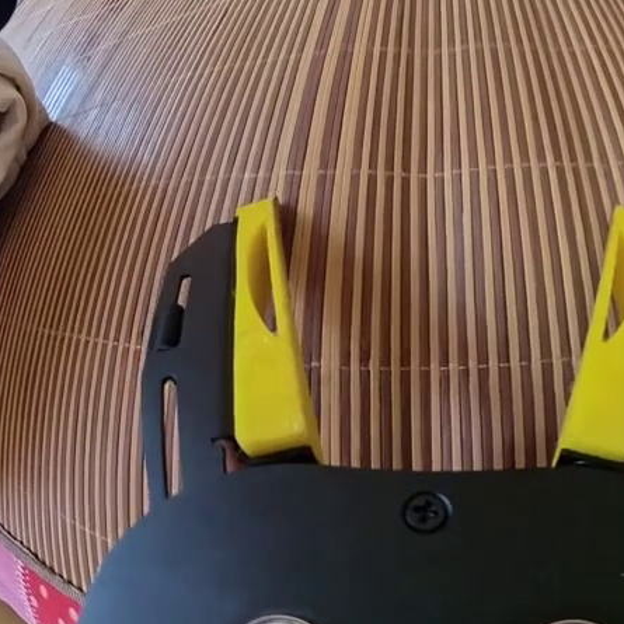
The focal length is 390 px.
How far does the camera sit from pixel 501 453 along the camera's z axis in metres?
0.128

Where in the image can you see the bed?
[495,80]

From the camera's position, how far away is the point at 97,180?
24.6 cm

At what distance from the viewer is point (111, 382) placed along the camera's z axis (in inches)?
7.91

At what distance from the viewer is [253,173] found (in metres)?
0.188

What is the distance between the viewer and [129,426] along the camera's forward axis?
19.1cm

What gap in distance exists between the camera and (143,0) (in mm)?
324
